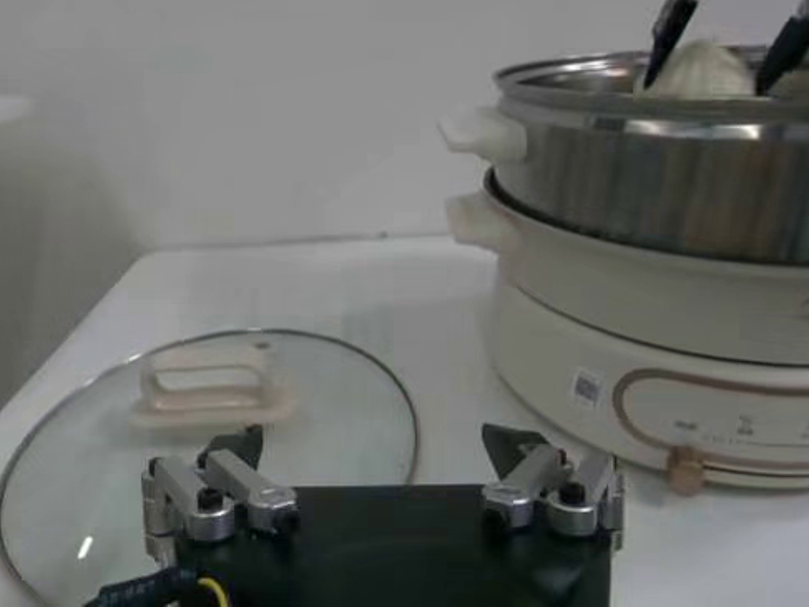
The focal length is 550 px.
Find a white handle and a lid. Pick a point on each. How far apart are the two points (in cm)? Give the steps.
White handle: at (479, 132), depth ≈ 33.1 cm
Lid: at (92, 441), depth ≈ 39.4 cm
Offset across the image ≈ 33.4 cm
Depth offset = 39.4 − 33.1 = 6.3 cm
Distance = √(offset across the image² + depth offset²) = √(33.4² + 6.3²) = 34.0 cm
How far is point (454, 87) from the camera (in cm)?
63.5
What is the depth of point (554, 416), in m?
0.361
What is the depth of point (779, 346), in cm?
26.4
